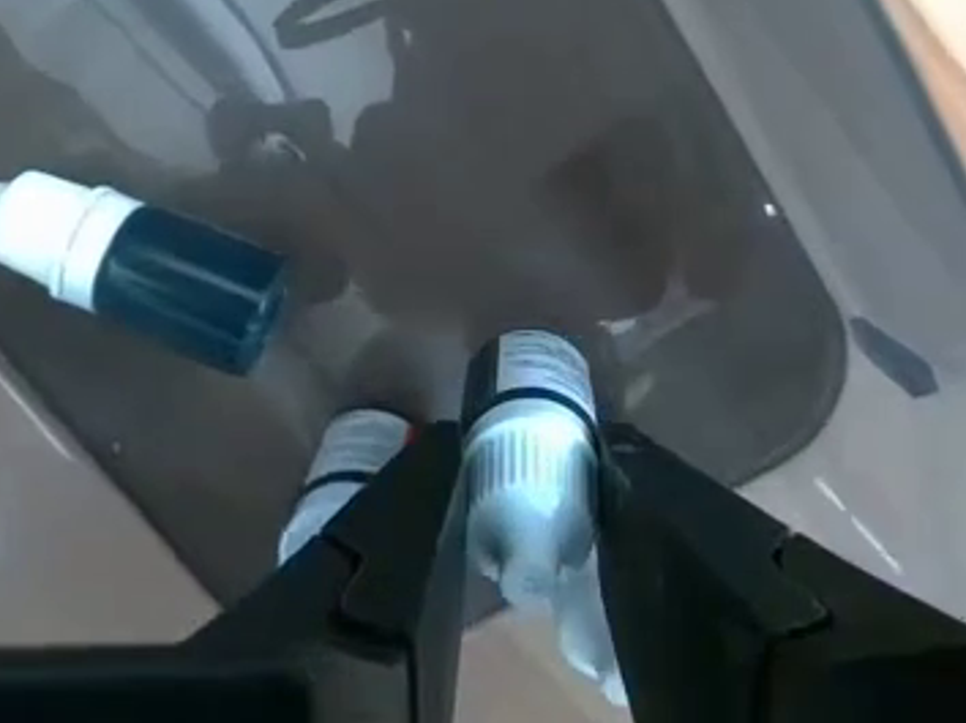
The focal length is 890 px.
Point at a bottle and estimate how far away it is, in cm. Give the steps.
Position in the image: (124, 260)
Edge pixels: (91, 309), (137, 201)
Apparent size = √((137 − 91)² + (309 − 201)²) = 117 px
Actual size ≈ 1.7 cm
Distance = focal length × actual size ÷ apparent size = 890 × 1.7 ÷ 117 = 12.9 cm
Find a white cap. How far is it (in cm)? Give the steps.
Position in the image: (50, 219)
Edge pixels: (11, 269), (55, 178)
Apparent size = √((55 − 11)² + (269 − 178)²) = 101 px
Actual size ≈ 1.4 cm
Distance = focal length × actual size ÷ apparent size = 890 × 1.4 ÷ 101 = 12.3 cm
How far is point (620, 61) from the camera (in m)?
0.128
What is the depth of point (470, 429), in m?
0.105
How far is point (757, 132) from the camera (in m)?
0.130
